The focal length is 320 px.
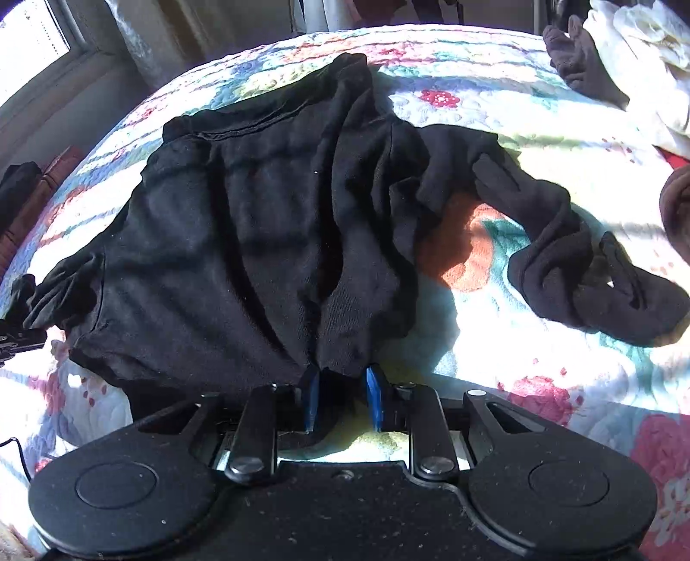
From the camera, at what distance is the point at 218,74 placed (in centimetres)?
56.3

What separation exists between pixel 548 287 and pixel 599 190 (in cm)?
15.5

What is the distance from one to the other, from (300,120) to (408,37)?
38.1 centimetres

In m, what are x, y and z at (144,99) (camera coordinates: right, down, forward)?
(-0.759, -0.773, 0.886)

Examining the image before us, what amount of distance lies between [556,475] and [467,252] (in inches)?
6.88

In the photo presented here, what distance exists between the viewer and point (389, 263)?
19.4cm

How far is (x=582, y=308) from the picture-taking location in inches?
5.75

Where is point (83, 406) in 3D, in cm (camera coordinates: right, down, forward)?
(-22.1, 9.1, 19.9)

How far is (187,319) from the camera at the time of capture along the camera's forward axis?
0.21 meters

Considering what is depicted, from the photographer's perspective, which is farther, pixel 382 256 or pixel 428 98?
pixel 428 98

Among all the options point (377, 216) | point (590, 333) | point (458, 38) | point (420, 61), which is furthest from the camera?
point (458, 38)

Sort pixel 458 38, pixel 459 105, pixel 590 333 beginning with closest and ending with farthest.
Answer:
1. pixel 590 333
2. pixel 459 105
3. pixel 458 38

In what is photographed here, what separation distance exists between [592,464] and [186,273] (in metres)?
0.27

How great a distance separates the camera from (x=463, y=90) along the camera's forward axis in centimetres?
31.4

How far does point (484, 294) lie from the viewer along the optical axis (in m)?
0.19

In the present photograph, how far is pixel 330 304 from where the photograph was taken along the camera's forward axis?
0.20 m

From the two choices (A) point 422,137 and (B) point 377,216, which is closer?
(B) point 377,216

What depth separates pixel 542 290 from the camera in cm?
15.9

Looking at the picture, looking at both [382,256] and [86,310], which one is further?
[86,310]

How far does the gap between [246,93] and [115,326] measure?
1.406 ft

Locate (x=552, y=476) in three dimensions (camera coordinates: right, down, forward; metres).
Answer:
(0.042, 0.035, 0.046)

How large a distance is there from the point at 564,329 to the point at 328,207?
0.18m

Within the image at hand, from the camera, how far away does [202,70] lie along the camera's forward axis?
2.151ft
